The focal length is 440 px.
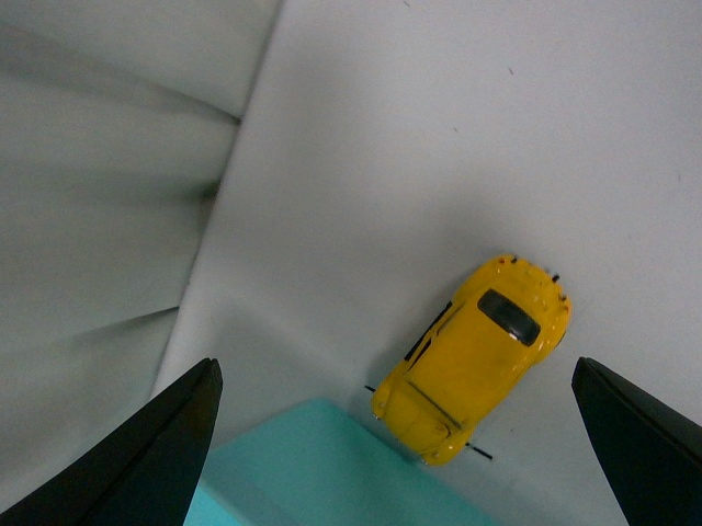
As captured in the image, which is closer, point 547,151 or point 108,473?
point 108,473

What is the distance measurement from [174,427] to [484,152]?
187 millimetres

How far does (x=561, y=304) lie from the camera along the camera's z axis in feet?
0.623

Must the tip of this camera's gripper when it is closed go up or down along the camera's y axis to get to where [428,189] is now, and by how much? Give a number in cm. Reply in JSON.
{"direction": "up", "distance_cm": 6.3}

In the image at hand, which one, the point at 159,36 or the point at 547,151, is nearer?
the point at 159,36

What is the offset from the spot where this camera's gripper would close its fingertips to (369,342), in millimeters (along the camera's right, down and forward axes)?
(1, 19, 143)

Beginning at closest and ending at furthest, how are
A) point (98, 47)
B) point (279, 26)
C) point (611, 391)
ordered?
point (611, 391) < point (98, 47) < point (279, 26)

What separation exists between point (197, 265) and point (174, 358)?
0.069 meters

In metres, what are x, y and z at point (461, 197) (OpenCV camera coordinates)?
(0.055, -0.036, 0.219)

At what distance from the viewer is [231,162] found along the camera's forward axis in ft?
0.889

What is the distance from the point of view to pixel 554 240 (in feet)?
0.671

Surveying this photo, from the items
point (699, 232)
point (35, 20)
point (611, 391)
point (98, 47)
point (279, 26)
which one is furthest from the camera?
point (279, 26)

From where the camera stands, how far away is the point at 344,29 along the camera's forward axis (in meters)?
0.236

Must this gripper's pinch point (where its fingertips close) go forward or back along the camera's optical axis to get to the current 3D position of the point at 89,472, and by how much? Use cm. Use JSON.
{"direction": "back", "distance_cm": 3.7}

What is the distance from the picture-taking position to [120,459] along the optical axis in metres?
0.068

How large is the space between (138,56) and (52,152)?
5.0 cm

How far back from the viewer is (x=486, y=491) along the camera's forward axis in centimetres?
22.4

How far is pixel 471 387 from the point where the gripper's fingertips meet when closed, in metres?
0.092

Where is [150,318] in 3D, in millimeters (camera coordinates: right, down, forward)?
(-125, 31, 273)

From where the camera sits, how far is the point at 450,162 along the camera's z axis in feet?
0.722

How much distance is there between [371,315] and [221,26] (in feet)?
0.532

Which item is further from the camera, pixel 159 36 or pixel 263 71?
pixel 263 71

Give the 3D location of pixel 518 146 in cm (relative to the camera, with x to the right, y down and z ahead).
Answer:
(8.0, -5.9, 20.7)

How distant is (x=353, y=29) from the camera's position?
0.767 ft

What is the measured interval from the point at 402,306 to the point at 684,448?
16.7 centimetres

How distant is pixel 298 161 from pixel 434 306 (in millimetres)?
113

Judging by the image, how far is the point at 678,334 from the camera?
18.9 cm
